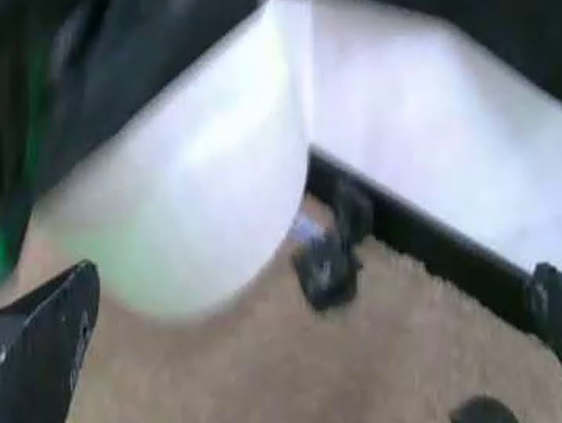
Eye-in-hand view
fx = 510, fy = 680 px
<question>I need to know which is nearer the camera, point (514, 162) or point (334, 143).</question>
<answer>point (514, 162)</answer>
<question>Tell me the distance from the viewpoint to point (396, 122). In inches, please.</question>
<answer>22.5 in</answer>
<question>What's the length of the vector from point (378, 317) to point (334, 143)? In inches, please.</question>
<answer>6.8 in</answer>
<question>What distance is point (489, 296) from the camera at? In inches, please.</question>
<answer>22.1 in</answer>
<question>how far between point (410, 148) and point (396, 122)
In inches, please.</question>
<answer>1.0 in</answer>
